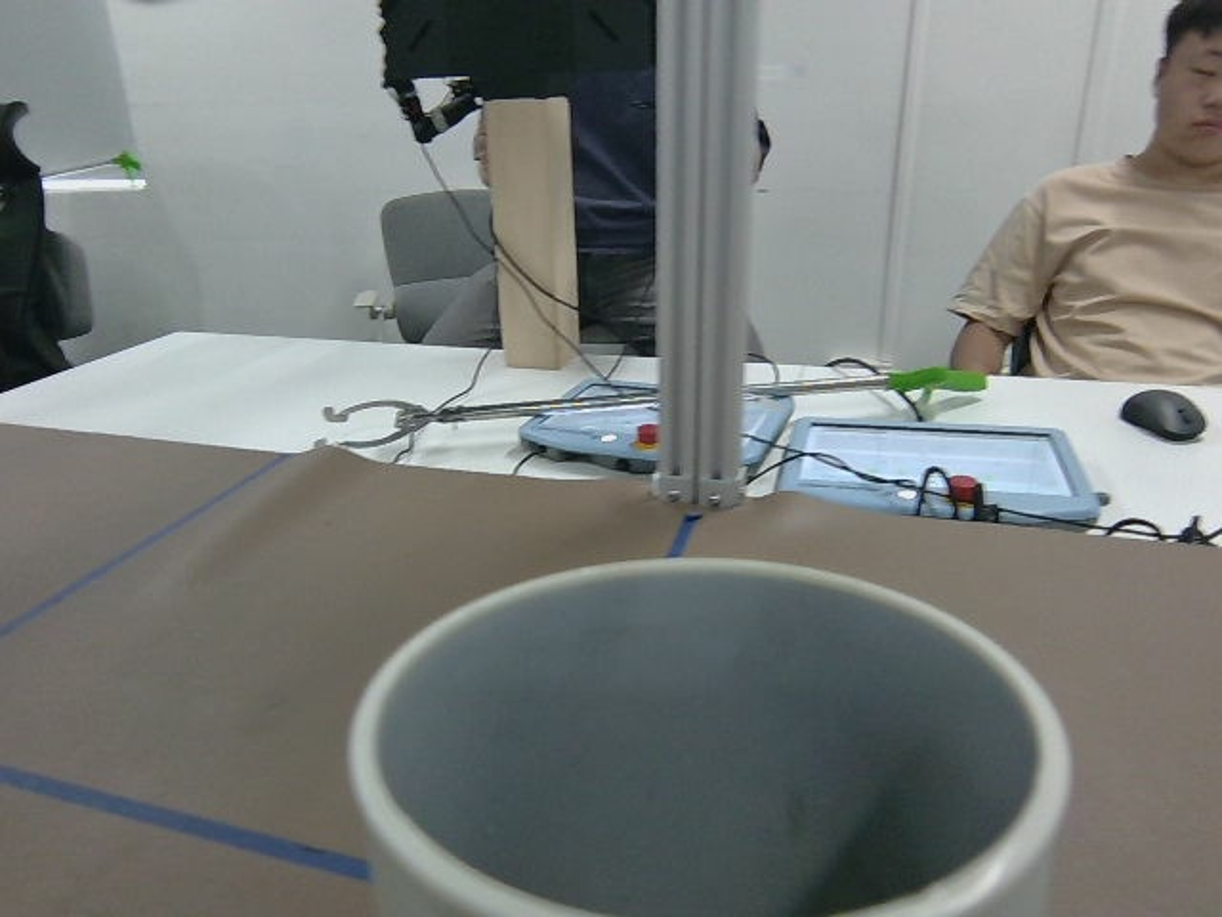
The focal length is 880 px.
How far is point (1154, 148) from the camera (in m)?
1.464
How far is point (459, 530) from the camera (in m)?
0.676
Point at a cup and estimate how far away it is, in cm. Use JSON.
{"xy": [638, 736], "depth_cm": 14.4}
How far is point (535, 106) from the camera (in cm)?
124.6
